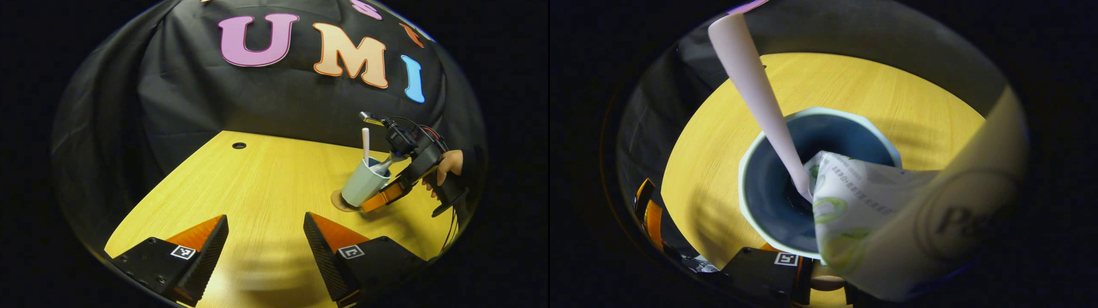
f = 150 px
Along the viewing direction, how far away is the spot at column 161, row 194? 28.6 centimeters.
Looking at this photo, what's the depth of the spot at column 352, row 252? 6.3 centimeters.
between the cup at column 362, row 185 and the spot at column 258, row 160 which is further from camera The spot at column 258, row 160.
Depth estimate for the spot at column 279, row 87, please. 50.9 centimeters.
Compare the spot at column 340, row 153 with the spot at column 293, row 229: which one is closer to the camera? The spot at column 293, row 229.
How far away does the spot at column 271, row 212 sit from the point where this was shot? 29.2 centimeters.
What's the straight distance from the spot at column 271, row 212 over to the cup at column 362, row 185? 21.2 centimeters.
